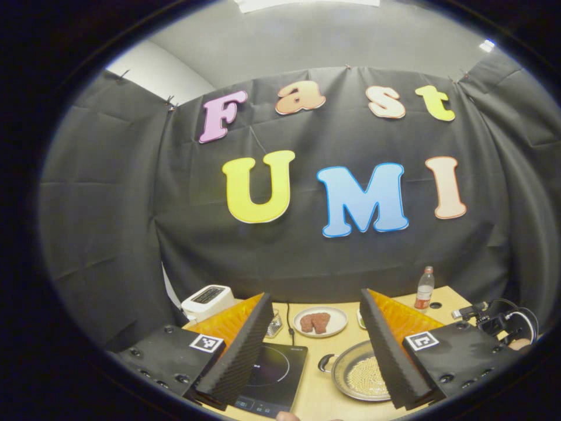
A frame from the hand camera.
- lens-to-spot at pixel (212, 95) distance (inches): 37
- the spot at pixel (326, 217) z distance from camera (inches): 30
- measured depth of the spot at pixel (443, 297) (inches): 20
- distant one of the spot at pixel (450, 248), the spot at pixel (236, 100): spot at pixel (236, 100)
